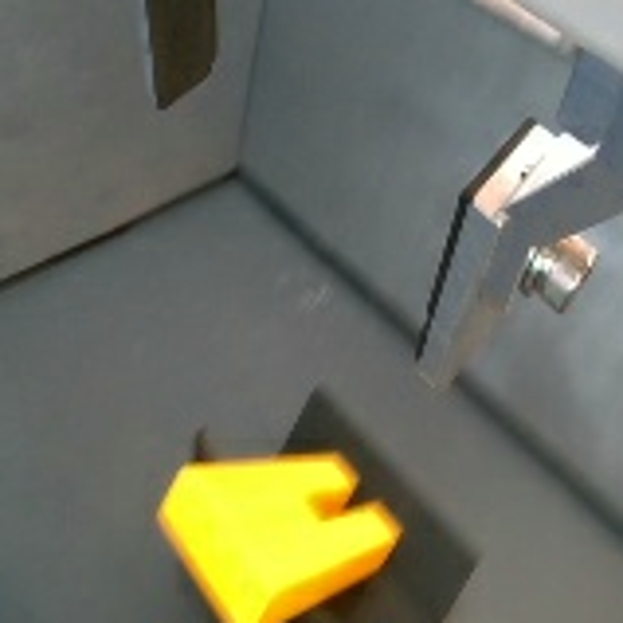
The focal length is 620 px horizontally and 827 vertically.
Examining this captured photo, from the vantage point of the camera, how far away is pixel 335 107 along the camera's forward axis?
545 millimetres

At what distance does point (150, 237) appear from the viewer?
499mm

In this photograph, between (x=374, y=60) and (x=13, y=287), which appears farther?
(x=374, y=60)

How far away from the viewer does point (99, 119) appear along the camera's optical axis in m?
0.477

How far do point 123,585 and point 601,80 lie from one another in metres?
0.303

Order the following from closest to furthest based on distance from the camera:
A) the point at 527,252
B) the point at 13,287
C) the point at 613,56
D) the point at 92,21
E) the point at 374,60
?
the point at 613,56 → the point at 527,252 → the point at 13,287 → the point at 92,21 → the point at 374,60

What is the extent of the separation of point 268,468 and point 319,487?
1.52 inches

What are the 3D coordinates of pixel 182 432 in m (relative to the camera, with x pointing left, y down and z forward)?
(0.084, 0.059, 0.390)

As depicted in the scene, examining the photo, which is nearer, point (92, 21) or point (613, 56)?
point (613, 56)

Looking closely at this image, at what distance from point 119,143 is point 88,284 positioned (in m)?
0.096

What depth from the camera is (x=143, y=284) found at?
1.522ft

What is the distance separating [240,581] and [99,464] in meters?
0.174

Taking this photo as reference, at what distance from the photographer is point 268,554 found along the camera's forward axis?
0.764 feet

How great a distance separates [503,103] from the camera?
0.496 meters

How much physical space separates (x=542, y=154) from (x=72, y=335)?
0.378 metres

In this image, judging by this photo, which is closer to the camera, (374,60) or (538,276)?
(538,276)

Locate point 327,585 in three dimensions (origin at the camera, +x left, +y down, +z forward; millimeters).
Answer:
(-7, 91, 272)

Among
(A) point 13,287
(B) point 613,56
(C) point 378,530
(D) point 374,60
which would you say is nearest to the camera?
(B) point 613,56

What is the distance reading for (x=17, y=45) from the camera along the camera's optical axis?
43.7cm

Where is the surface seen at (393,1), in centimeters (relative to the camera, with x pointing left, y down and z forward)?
(-7.1, -20.3, 54.5)

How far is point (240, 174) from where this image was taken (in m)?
0.571

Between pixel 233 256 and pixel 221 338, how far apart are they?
7.6 cm

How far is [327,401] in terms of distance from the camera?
0.381 metres
